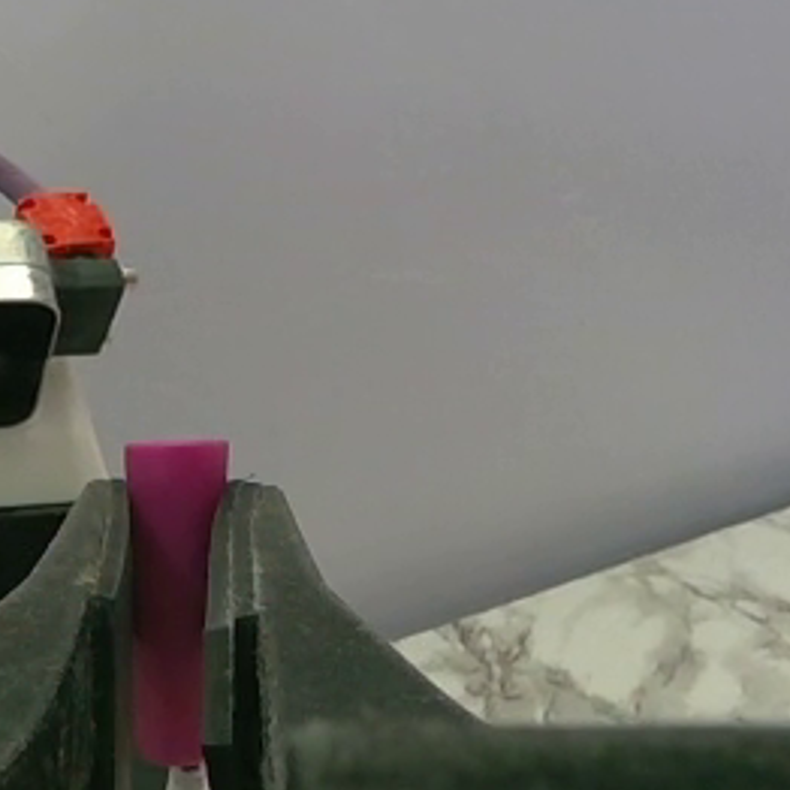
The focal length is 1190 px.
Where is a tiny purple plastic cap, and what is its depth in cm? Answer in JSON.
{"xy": [179, 477], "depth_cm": 13.8}
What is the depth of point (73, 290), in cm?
24.3
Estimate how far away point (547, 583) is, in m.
0.85
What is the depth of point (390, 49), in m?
0.74
